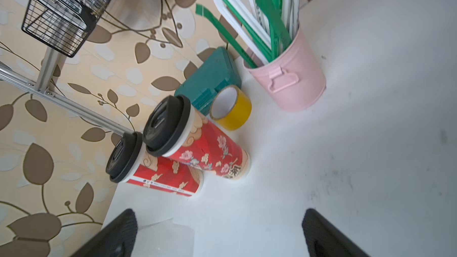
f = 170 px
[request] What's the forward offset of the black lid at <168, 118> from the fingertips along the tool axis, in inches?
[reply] Approximately 5 inches.
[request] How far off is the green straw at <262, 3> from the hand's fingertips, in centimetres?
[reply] Around 19 centimetres to the green straw at <262, 3>.
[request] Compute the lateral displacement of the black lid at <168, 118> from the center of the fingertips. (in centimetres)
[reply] 6 centimetres left.
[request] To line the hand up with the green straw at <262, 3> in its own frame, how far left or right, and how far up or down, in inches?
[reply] You'd move 2 inches right and 4 inches up.
